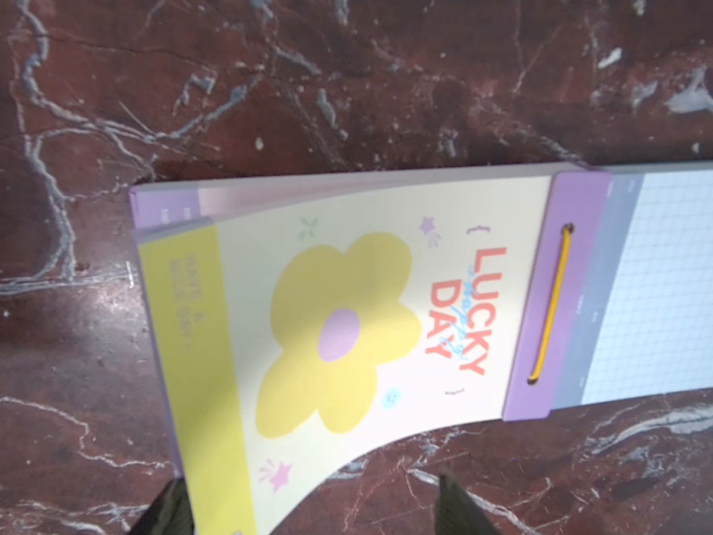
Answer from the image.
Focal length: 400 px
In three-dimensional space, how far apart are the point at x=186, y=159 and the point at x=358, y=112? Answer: 5.5 centimeters.
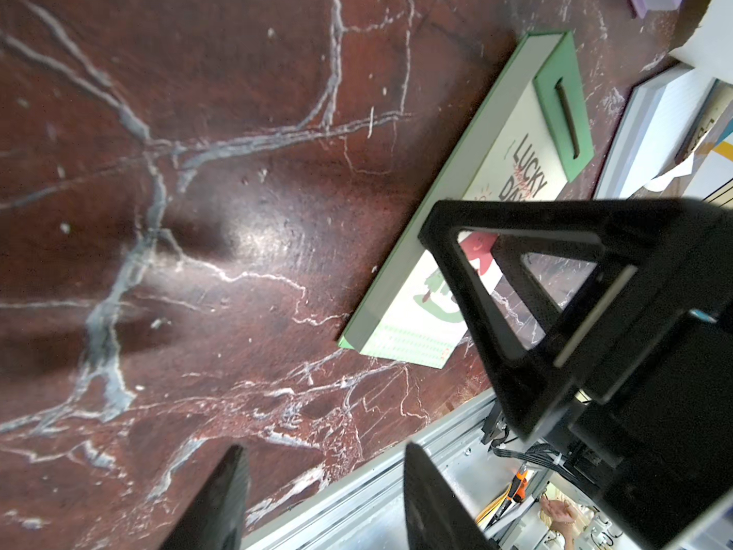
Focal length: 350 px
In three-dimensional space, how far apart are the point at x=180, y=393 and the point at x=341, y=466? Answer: 15.1 centimeters.
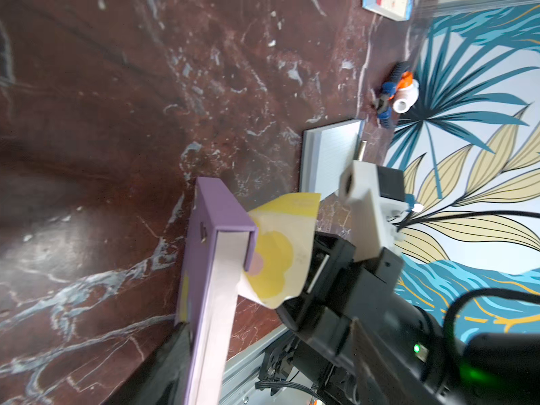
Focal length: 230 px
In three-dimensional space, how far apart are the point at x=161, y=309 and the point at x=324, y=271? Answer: 12.6 centimeters.
